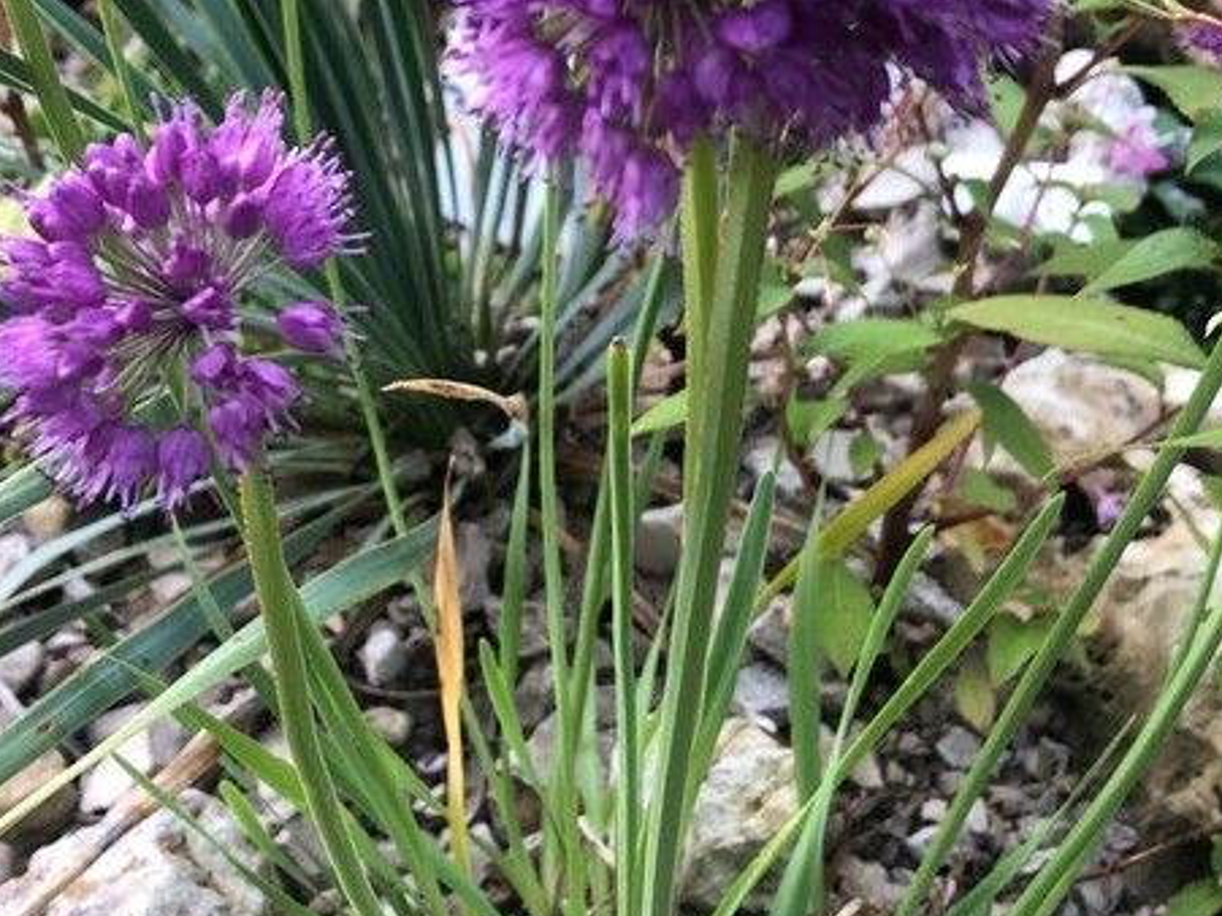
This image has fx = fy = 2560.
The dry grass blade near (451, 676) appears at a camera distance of 41.7 cm.
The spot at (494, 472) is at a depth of 54.5 cm.
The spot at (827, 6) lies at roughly 25.8 cm from the camera.
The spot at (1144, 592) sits 49.2 cm from the camera.
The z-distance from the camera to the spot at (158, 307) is 28.7 cm.
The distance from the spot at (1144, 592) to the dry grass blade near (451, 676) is 14.9 cm.
